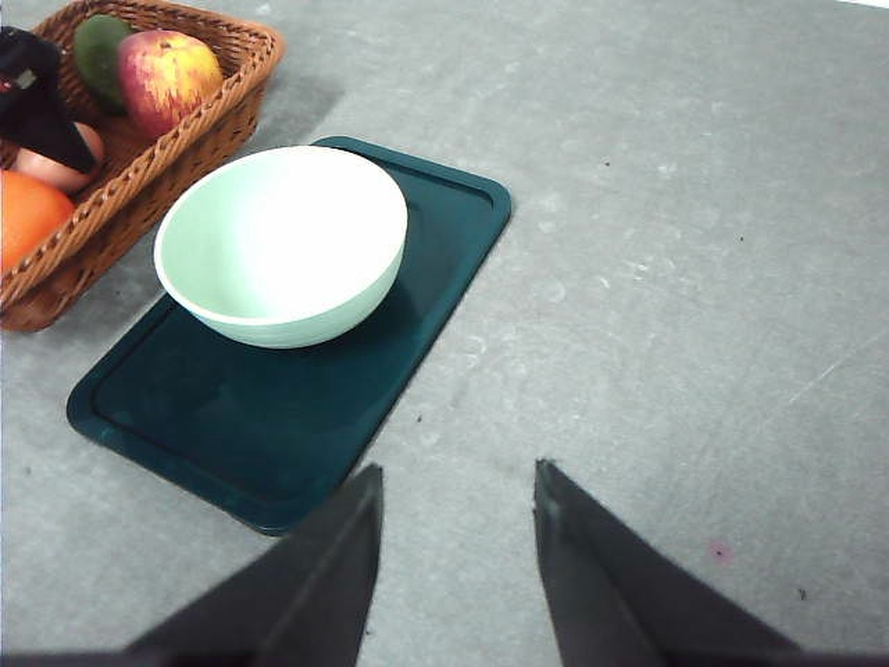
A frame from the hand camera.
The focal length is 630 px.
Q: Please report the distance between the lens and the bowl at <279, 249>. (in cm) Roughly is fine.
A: 39 centimetres.
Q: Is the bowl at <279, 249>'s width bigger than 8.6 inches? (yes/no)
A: No.
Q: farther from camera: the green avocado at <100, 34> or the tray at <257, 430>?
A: The green avocado.
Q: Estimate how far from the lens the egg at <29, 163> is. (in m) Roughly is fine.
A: 0.40 metres.
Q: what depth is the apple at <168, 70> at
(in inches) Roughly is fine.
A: 16 inches.
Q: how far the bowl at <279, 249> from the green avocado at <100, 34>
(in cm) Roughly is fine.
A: 23 centimetres.
